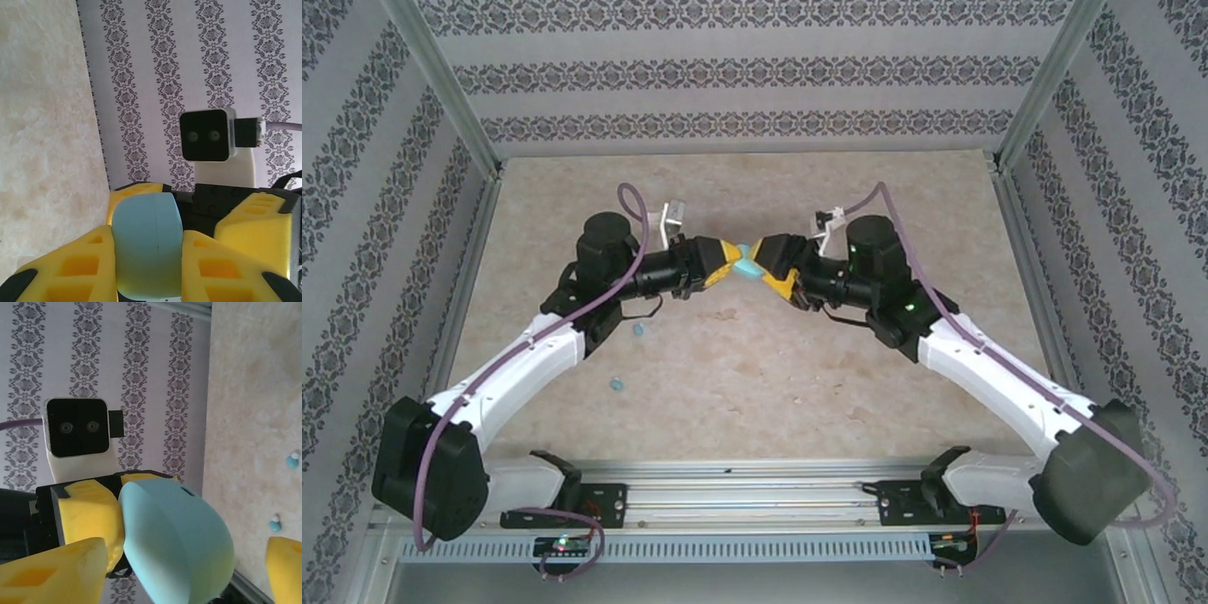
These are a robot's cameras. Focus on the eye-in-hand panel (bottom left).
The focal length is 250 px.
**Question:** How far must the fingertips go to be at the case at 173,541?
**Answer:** 0.6 in

